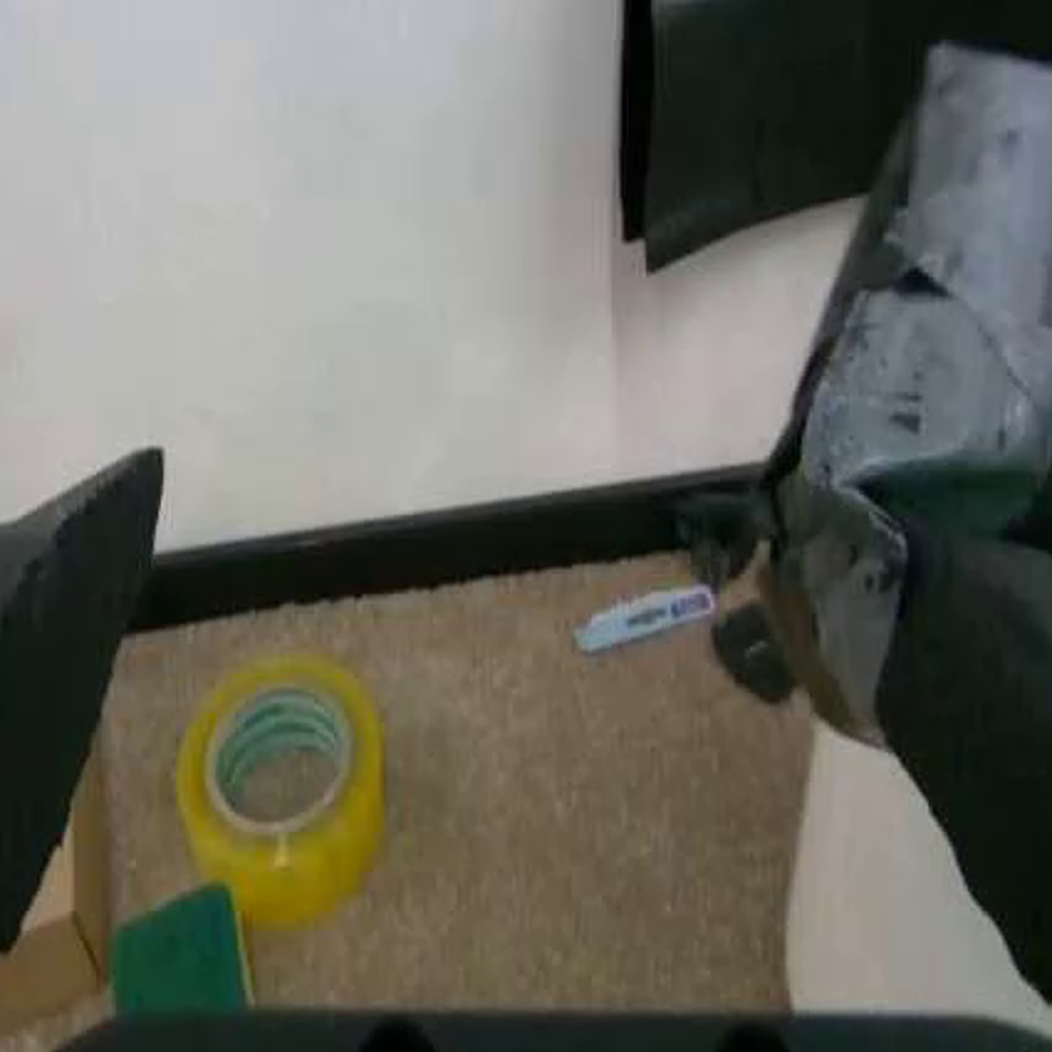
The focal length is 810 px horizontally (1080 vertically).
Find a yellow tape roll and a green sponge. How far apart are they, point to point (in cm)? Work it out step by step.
Yellow tape roll: pixel (290, 870), depth ≈ 44.0 cm
Green sponge: pixel (179, 959), depth ≈ 41.9 cm
Difference across the image ≈ 6.2 cm
Depth difference = 44.0 - 41.9 = 2.1 cm
Straight-line distance = √(difference across the image² + depth difference²) = √(6.2² + 2.1²) = 6.5 cm
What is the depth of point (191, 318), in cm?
49.6
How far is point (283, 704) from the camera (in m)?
0.507
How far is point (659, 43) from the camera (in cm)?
40.8
